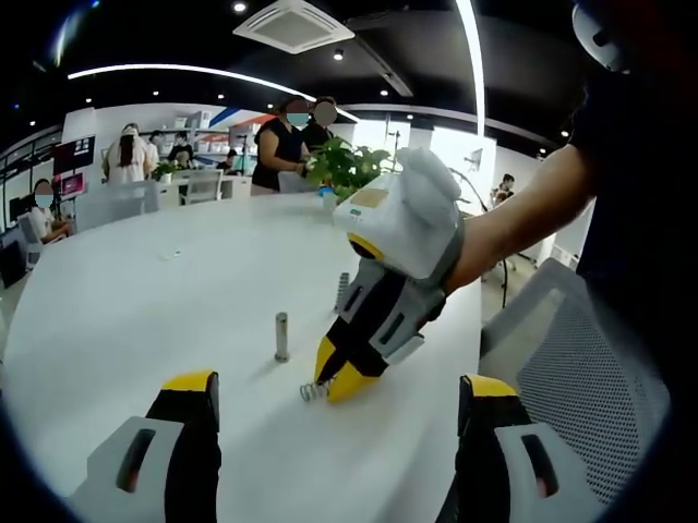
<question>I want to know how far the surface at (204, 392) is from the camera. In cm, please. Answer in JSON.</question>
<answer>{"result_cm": 7.2}</answer>
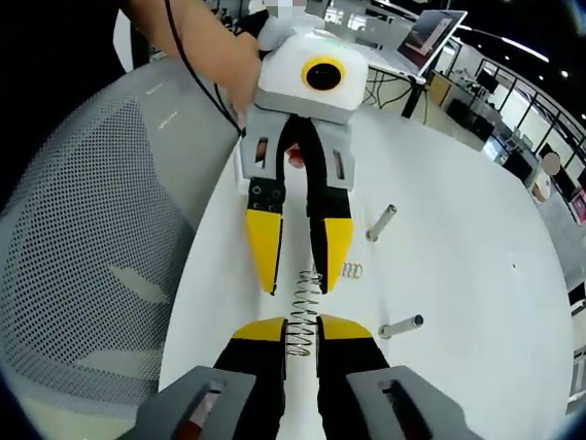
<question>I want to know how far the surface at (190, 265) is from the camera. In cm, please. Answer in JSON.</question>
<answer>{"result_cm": 20.6}</answer>
